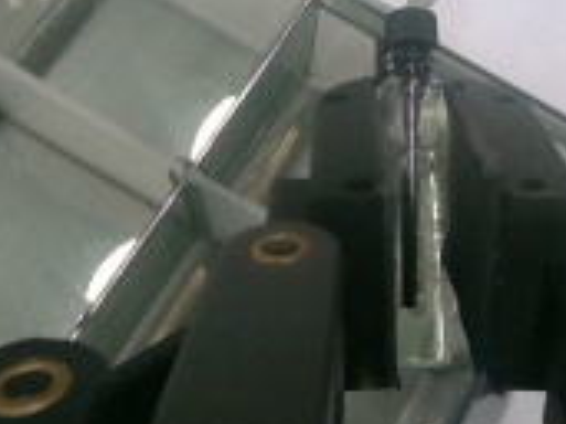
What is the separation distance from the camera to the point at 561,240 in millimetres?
83

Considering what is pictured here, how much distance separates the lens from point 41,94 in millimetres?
139

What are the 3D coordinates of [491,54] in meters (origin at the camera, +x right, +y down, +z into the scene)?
(0.057, -0.043, 0.189)

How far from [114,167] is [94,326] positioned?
0.042 metres

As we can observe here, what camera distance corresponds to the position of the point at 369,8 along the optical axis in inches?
5.71

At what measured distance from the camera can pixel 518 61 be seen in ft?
0.618

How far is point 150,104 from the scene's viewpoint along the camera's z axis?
18.2cm

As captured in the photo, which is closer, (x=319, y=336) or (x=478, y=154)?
(x=319, y=336)

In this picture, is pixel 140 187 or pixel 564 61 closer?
pixel 140 187

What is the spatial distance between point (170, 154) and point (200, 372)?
0.394 ft

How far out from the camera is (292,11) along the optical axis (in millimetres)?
158

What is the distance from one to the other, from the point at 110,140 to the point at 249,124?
0.097 ft

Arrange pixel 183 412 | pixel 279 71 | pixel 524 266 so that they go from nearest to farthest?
pixel 183 412 < pixel 524 266 < pixel 279 71

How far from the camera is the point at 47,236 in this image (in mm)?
171

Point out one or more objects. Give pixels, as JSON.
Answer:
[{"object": "translucent grey compartment box", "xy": [81, 140]}, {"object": "small clear vial", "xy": [422, 163]}]

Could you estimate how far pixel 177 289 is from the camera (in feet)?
0.547

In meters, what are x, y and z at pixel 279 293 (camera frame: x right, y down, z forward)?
(0.000, 0.008, 0.074)

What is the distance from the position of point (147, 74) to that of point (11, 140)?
0.035 m
